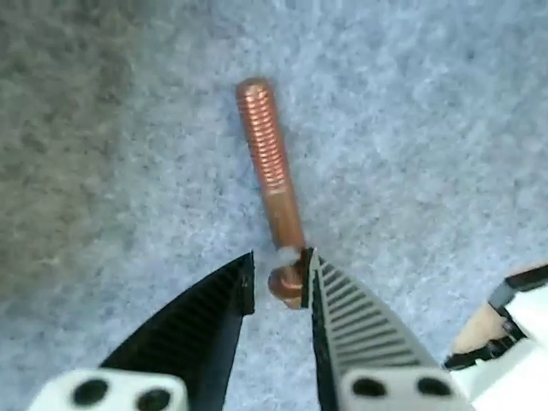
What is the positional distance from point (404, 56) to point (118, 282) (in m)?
0.107

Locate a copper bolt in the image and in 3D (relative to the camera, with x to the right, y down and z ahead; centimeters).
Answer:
(270,163), at (0.1, -1.0, 10.7)

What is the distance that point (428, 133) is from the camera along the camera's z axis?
120 millimetres

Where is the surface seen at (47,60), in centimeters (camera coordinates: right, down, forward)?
(-4.8, -3.0, 8.4)

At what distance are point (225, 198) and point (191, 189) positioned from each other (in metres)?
0.011

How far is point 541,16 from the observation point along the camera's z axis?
106 mm

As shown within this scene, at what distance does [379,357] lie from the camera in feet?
0.269

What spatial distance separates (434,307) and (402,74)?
0.113 meters

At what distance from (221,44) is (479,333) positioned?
0.619ft

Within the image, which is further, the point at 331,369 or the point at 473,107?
the point at 473,107

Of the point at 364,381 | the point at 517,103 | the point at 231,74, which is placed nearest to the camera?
the point at 364,381

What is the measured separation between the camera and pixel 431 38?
0.337 ft

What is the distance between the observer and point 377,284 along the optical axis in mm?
155

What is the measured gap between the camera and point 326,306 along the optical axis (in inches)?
3.87

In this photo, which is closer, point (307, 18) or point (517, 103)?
point (307, 18)

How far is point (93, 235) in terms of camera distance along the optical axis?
0.365 feet

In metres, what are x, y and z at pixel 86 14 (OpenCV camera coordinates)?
(-0.038, -0.039, 0.081)

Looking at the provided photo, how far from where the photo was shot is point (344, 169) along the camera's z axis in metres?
0.120
